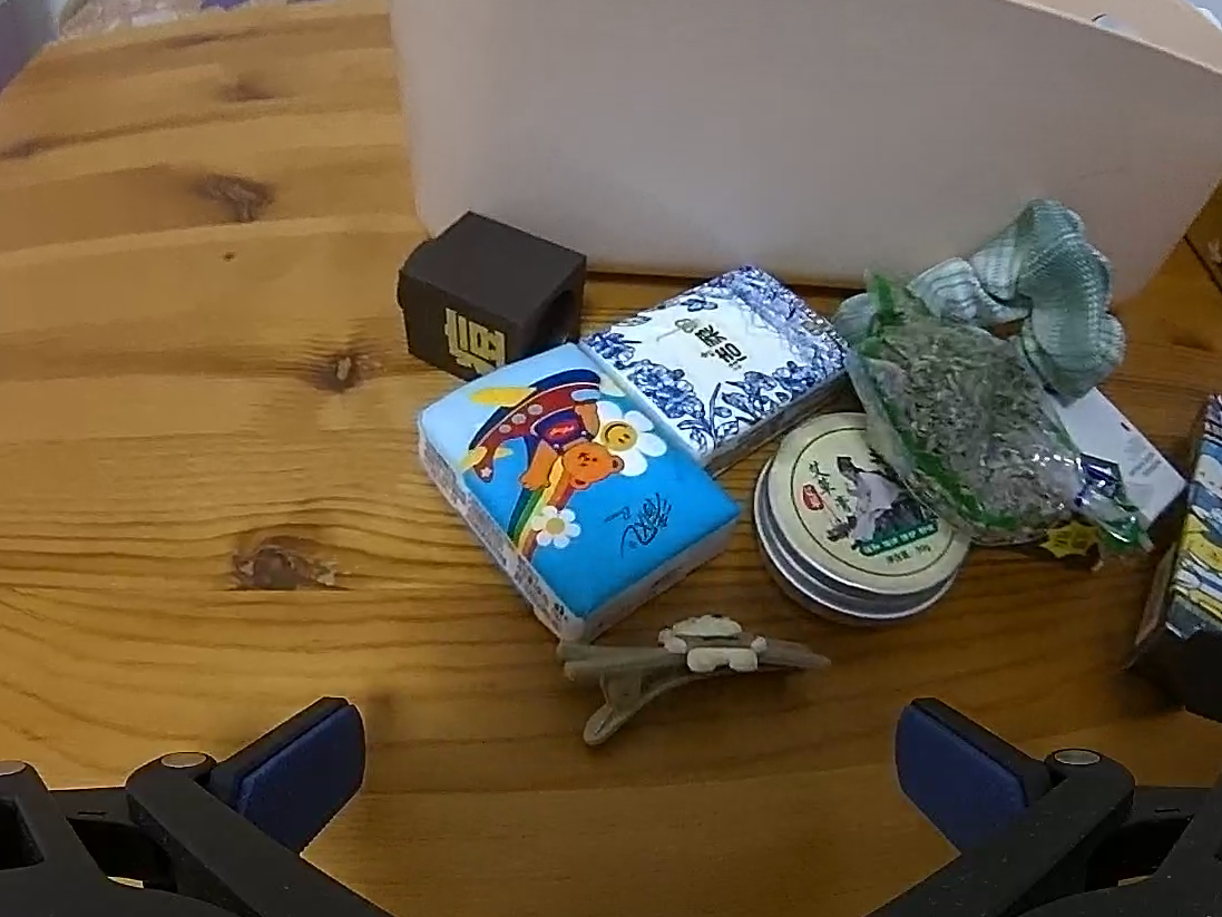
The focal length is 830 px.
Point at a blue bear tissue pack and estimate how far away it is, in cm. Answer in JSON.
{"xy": [555, 465], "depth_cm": 18.6}
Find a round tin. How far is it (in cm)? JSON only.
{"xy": [846, 539], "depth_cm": 18.6}
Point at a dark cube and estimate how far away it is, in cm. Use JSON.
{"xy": [487, 293], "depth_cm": 20.3}
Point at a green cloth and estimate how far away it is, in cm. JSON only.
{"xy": [1037, 273], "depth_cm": 21.1}
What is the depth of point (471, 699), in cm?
17.5
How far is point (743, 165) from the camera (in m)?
0.209
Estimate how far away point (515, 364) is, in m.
0.201
